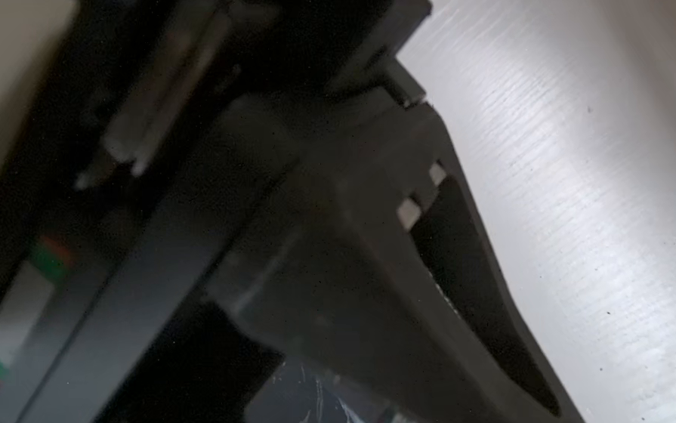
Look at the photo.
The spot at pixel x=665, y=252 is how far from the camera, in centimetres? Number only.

18.1

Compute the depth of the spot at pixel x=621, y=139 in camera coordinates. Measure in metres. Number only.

0.187

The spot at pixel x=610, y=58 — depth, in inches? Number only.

7.3

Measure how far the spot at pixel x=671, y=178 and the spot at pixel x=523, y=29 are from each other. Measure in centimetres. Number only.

8.3

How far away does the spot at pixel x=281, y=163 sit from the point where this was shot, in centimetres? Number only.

6.4

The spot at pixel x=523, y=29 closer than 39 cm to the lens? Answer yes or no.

yes

